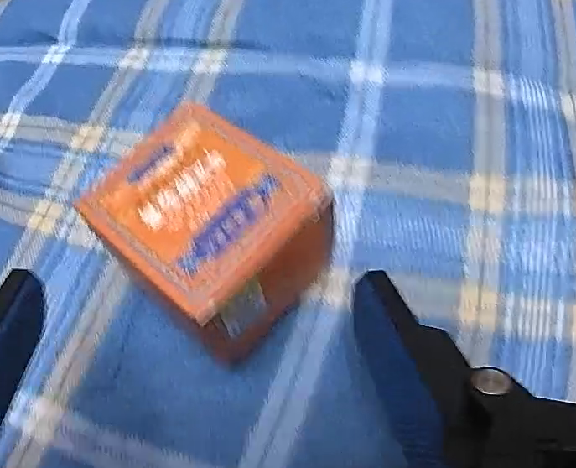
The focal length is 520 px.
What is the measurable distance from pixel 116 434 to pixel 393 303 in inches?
3.44

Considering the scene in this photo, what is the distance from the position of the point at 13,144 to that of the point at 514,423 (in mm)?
208

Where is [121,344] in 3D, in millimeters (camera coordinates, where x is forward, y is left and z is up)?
(151, 49, -35)

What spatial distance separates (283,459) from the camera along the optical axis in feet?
0.429

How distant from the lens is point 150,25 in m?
0.218

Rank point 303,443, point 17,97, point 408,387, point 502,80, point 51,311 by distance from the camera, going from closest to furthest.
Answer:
point 408,387, point 303,443, point 51,311, point 502,80, point 17,97

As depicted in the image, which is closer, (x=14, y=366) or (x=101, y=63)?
(x=14, y=366)

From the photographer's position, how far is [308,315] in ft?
0.492

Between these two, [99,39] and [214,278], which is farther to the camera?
[99,39]

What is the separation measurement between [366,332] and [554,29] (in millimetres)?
158

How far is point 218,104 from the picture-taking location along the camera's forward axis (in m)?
0.193

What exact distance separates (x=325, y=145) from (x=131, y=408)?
0.105m

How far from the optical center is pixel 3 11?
0.819 feet

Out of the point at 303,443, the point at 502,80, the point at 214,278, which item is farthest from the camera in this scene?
the point at 502,80

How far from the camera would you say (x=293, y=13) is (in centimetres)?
20.6

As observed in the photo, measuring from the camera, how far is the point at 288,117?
0.184m

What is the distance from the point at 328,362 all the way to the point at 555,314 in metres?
0.069

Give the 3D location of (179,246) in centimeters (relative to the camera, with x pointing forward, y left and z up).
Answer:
(11.4, 2.4, -0.3)

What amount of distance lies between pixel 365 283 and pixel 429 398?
0.130 feet

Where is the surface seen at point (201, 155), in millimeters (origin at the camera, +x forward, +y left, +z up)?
(126, 21, 19)

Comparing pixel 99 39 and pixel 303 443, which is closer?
pixel 303 443

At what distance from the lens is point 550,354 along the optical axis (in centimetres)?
13.4

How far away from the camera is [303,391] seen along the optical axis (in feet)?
0.457
